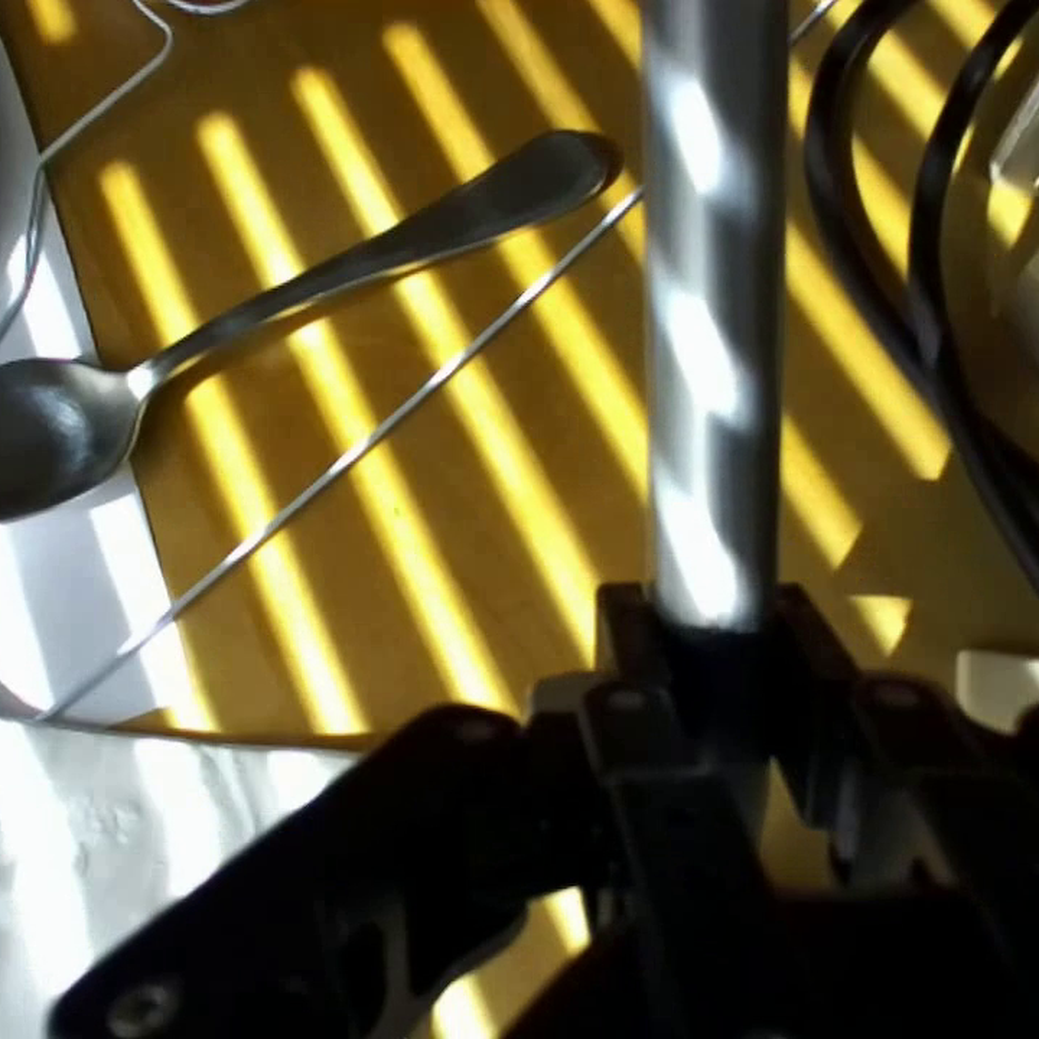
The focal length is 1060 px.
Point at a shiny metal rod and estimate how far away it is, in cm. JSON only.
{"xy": [699, 319], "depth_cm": 13.2}
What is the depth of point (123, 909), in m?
0.20
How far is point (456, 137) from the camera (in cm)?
27.9
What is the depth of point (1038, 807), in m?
0.10
